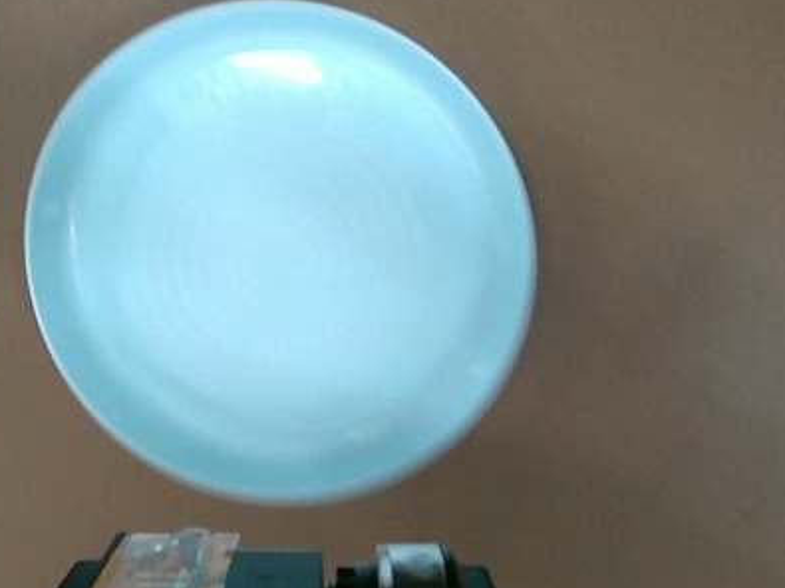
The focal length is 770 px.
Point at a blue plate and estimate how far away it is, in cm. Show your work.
Position in the image: (279, 223)
Opposite edges: (26, 251), (533, 251)
Size in pixels = 533 − 26 = 507 px
True size ≈ 18.4 cm
Depth = focal length × true size ÷ size in pixels = 770 × 18.4 ÷ 507 = 27.9 cm
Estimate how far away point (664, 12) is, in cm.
26.5
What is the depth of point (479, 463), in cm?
31.8
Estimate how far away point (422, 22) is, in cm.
27.0
